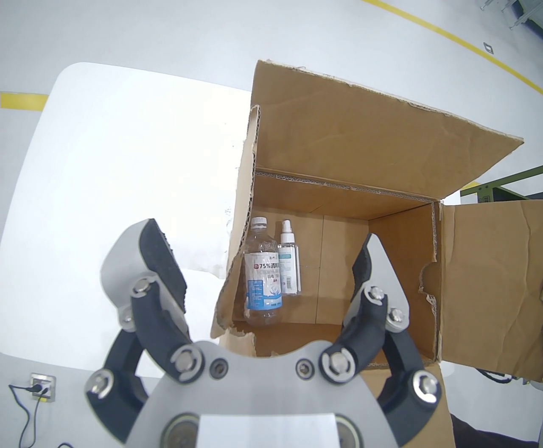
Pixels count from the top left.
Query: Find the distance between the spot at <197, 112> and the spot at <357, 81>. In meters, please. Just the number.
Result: 1.370
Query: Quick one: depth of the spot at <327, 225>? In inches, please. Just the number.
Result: 17.0
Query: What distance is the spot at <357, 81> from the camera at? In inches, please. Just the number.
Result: 51.2
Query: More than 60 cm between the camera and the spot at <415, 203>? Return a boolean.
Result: false
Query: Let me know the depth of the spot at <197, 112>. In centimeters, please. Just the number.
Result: 42.2
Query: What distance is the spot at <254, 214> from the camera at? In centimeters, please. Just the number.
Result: 40.6
